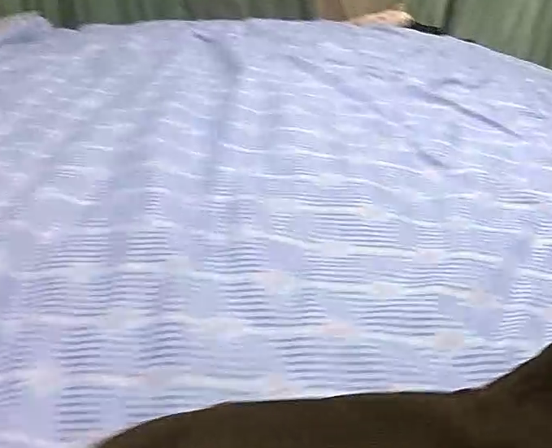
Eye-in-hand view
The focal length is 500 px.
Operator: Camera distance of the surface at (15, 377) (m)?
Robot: 0.317 metres.
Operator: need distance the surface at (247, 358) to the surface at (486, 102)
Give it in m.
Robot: approx 0.701 metres
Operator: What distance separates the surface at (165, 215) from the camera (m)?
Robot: It's 0.460 metres away.
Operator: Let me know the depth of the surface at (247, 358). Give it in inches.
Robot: Somewhere near 13.2 inches.
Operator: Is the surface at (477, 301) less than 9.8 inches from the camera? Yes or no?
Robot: no
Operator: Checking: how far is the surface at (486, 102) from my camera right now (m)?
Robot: The camera is 0.825 metres from the surface at (486, 102).
